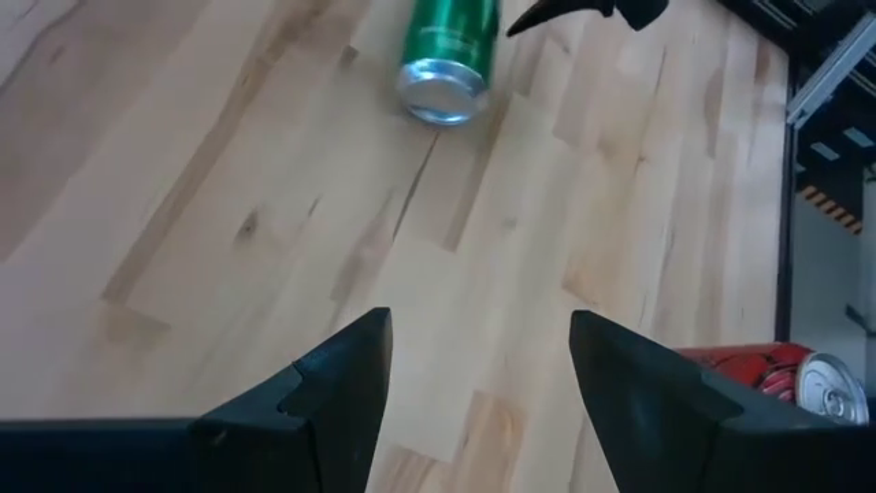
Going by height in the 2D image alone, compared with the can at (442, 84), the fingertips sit lower.
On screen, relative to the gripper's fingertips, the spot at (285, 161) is higher.
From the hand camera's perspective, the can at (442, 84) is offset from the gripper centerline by 5.9 centimeters up.
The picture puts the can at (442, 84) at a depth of 29.6 centimeters.
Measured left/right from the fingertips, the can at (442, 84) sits 1.0 centimeters to the left.
